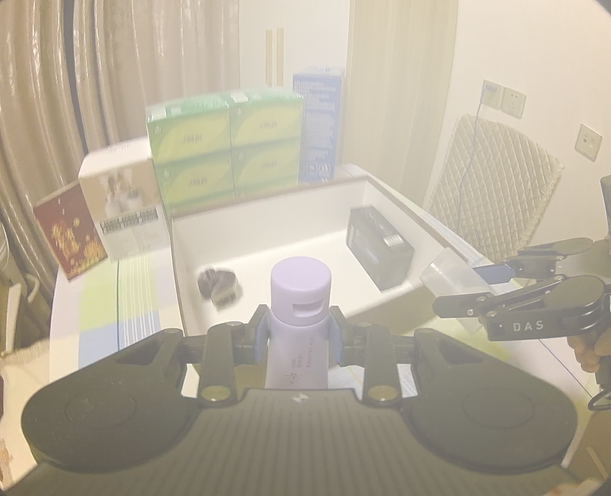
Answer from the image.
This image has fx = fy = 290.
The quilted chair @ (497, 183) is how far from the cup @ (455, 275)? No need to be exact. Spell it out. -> seven hundred eighty-seven millimetres
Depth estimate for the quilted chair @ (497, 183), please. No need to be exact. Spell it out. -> seven hundred sixty millimetres
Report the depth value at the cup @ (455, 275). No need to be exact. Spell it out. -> two hundred eleven millimetres
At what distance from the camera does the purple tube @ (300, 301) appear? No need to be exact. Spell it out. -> one hundred eighteen millimetres
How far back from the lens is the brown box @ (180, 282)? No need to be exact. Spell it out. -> three hundred millimetres
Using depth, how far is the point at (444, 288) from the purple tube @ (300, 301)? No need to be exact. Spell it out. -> one hundred fifty-two millimetres
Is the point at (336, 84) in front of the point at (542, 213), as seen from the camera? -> yes
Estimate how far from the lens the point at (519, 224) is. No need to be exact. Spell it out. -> seven hundred eleven millimetres
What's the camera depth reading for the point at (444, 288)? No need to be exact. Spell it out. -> two hundred twelve millimetres
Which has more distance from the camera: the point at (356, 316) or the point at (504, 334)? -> the point at (356, 316)
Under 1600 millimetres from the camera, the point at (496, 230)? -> yes
